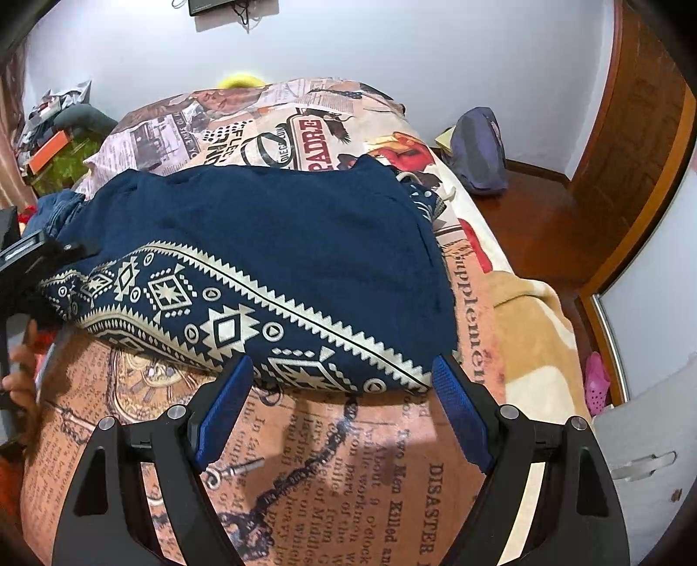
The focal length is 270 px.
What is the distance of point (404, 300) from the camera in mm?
161

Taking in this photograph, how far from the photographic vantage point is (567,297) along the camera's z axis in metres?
0.799

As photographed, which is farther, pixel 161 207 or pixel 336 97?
pixel 336 97

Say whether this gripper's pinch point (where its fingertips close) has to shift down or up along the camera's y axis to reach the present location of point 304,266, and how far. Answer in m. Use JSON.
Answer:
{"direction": "up", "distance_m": 0.051}

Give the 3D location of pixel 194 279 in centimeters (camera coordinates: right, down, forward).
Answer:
(-9.5, -0.6, 15.7)

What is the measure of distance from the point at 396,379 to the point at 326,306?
58 millimetres

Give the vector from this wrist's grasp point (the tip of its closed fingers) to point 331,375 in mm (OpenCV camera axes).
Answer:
(-6, 12, 15)

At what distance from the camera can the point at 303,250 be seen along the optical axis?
0.171 m

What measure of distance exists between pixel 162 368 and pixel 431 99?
4.878 feet

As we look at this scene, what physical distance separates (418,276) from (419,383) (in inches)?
2.67

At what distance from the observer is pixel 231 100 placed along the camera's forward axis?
49.1 cm

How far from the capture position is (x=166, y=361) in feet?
0.541

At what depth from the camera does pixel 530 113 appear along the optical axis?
100.6 centimetres

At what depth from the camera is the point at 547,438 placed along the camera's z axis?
0.178 ft

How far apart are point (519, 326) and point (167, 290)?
0.262m

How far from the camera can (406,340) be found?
148 mm

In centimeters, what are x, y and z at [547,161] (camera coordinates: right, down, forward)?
(139.5, -85.6, 124.7)

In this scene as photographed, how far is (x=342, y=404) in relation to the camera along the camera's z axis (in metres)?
0.168

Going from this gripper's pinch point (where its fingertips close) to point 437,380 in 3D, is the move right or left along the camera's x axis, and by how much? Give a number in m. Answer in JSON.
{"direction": "right", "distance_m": 0.042}

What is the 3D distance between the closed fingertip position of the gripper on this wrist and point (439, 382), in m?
0.048

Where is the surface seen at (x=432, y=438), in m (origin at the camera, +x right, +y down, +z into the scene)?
(0.059, 0.096, 0.147)

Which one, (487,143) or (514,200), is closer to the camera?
(487,143)

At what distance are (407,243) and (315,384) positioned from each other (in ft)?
0.360

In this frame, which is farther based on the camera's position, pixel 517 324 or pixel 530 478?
pixel 517 324

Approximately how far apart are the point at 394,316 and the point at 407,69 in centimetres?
135.3

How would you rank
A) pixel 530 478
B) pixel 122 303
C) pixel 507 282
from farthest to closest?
pixel 507 282, pixel 122 303, pixel 530 478

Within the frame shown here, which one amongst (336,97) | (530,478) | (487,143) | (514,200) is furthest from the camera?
(514,200)
